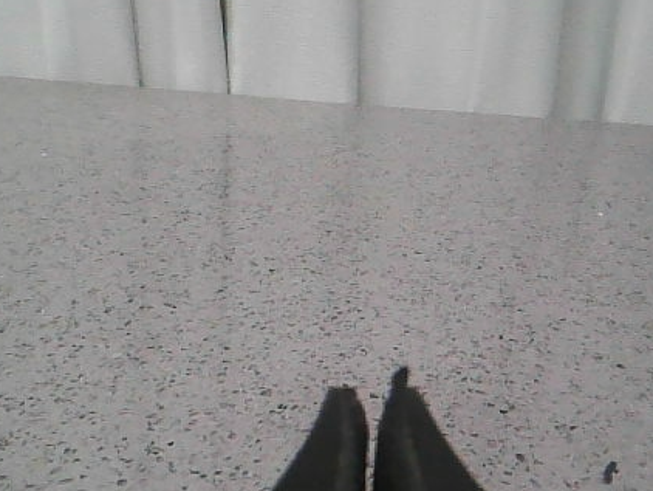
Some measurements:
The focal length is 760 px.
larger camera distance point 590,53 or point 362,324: point 590,53
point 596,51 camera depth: 600 mm
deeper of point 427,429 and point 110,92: point 110,92
